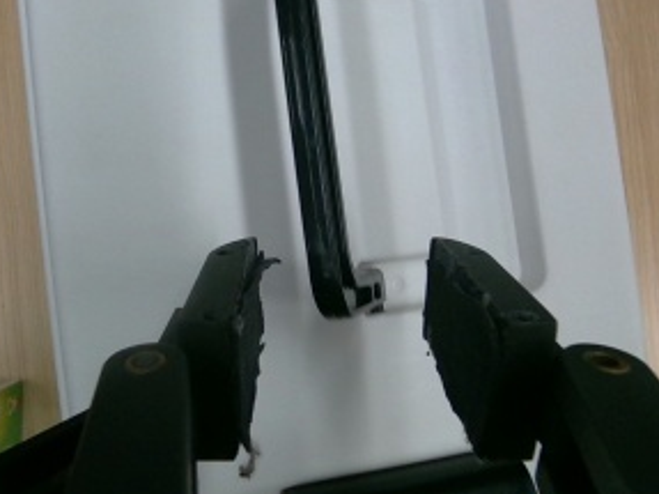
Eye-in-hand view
1. Verify: the point at [639, 118] has smaller depth from the camera than the black handle at [313, 150]. (Y/N)
N.
2. Say how far the point at [81, 290] is from the black handle at [313, 150]. In centimeters, please. Round it. Digits only.
7
3. What's nearer the camera in this picture, the point at [81, 290] or the point at [646, 31]?
point at [81, 290]
